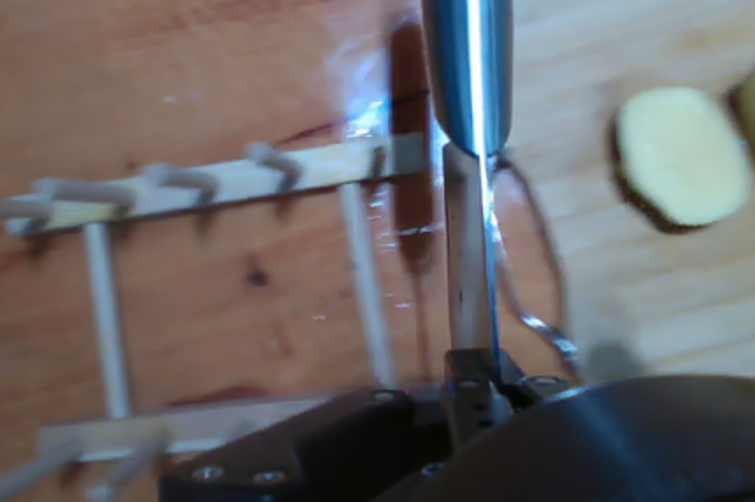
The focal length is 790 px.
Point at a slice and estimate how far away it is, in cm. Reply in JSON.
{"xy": [680, 157], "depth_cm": 35.9}
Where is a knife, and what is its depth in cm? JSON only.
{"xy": [467, 28], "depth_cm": 18.5}
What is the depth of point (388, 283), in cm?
40.0
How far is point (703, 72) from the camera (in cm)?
37.8
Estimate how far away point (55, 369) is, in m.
0.412
